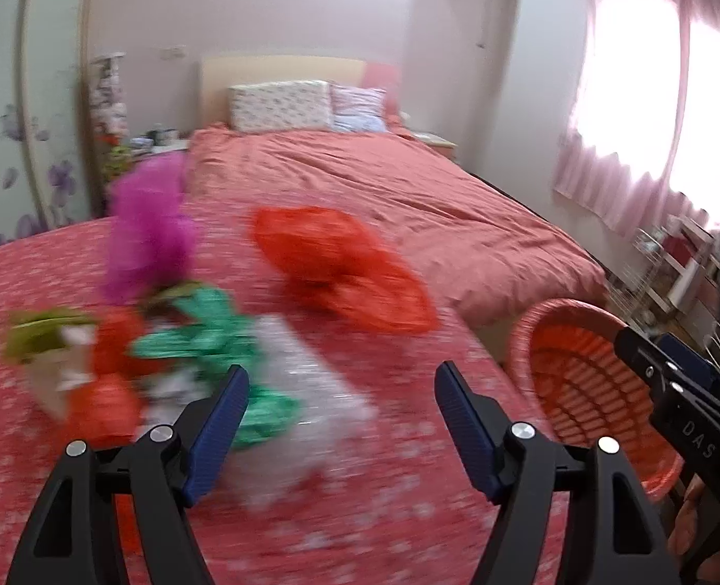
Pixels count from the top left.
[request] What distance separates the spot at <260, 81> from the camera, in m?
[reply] It's 1.754m away.
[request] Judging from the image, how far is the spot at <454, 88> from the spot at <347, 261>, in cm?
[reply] ~297.8cm
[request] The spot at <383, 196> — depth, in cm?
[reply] The spot at <383, 196> sits about 118.4cm away.
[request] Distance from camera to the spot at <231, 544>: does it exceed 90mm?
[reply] yes
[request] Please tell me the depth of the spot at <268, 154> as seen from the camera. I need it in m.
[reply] Close to 1.477m.
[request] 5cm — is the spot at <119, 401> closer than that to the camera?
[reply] no
